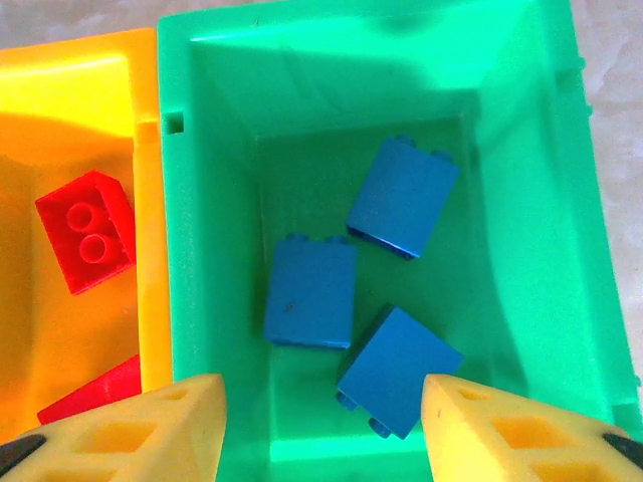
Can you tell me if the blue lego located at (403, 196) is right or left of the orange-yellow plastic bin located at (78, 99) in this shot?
right
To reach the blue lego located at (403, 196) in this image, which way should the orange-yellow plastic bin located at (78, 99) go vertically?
down
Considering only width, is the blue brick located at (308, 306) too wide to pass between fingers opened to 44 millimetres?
no
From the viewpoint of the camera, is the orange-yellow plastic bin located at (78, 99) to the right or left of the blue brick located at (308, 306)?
left
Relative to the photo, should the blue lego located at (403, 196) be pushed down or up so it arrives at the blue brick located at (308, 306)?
down
